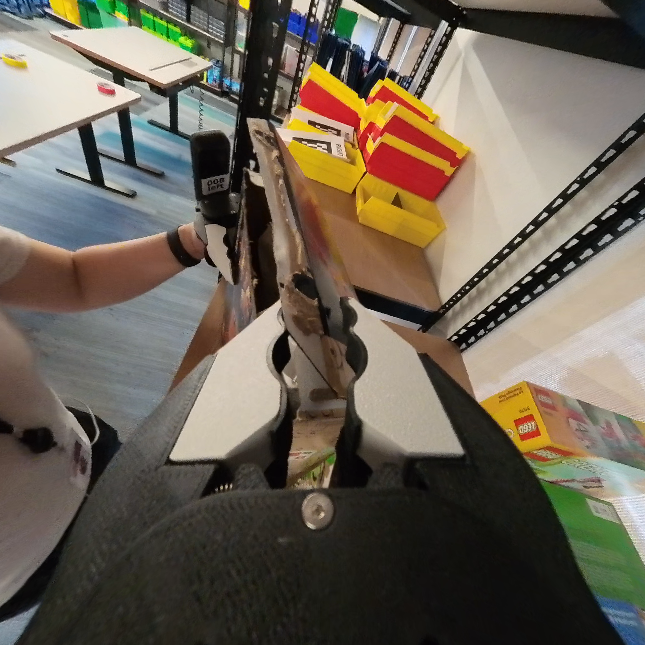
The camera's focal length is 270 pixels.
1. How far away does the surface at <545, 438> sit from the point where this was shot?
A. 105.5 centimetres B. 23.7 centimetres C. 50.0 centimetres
B.
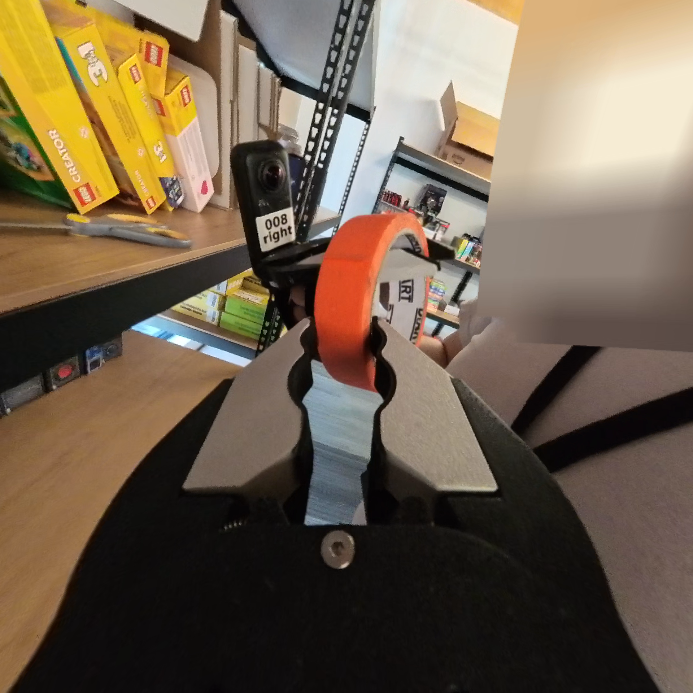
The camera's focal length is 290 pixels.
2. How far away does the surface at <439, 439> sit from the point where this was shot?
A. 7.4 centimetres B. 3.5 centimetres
A.
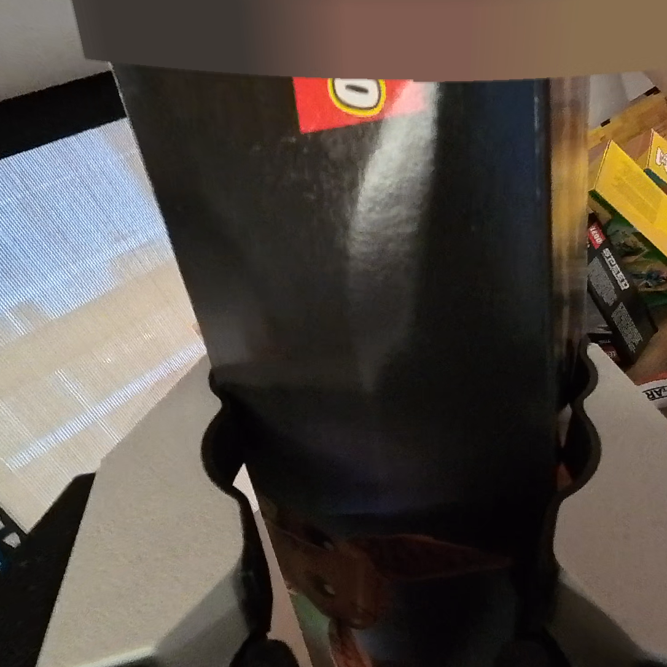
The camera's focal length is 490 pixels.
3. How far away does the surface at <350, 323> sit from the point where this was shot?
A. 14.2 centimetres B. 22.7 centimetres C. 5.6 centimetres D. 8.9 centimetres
D.
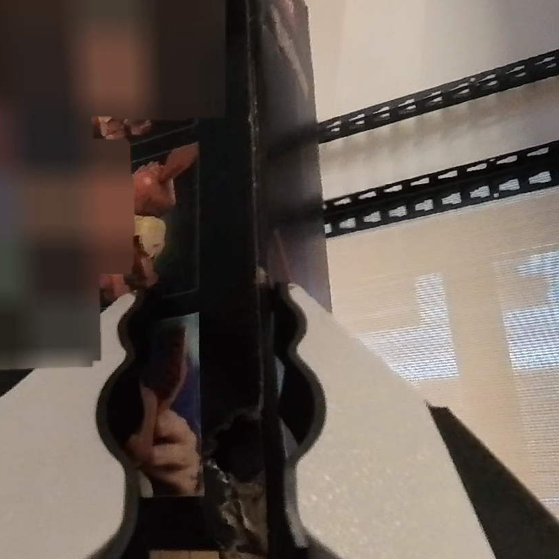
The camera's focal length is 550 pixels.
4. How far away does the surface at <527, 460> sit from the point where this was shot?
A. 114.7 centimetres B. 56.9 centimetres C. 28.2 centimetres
B.
